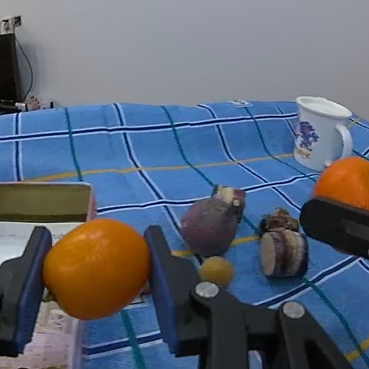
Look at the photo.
lens-to-open pink tin at [18, 189] distance: 24.9 centimeters
depth order the mandarin at [96, 268] vs the small yellowish fruit at [216, 270] - farther: The small yellowish fruit
camera range to the purple fruit at [208, 230]: 24.6 centimeters
estimated depth of the spot at pixel [95, 22]: 133.2 centimeters
the spot at pixel [279, 93] vs the spot at pixel [95, 208] nearer: The spot at pixel [95, 208]
closest to lens, the spot at pixel [208, 23] or the spot at pixel [349, 211]: The spot at pixel [349, 211]
